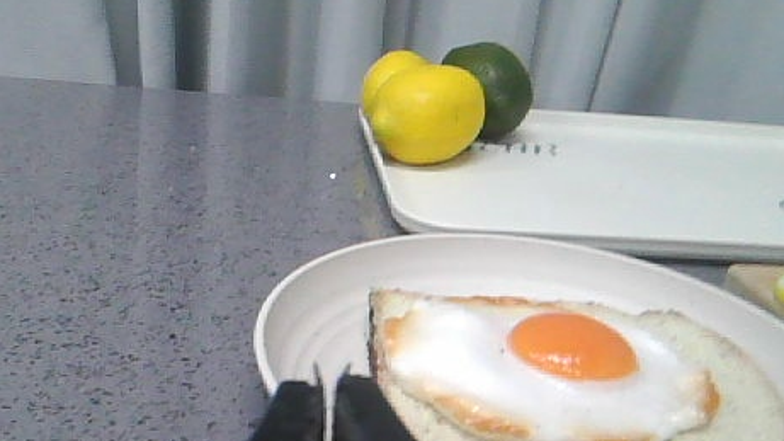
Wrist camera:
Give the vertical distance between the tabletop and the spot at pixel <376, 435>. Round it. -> Its height is 10 cm.
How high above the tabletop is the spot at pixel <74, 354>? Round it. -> It's 0 cm up.
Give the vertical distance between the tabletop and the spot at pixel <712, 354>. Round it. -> Its height is 2 cm.
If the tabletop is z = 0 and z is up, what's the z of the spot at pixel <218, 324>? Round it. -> Its height is 0 cm.
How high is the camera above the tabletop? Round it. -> The camera is at 16 cm.
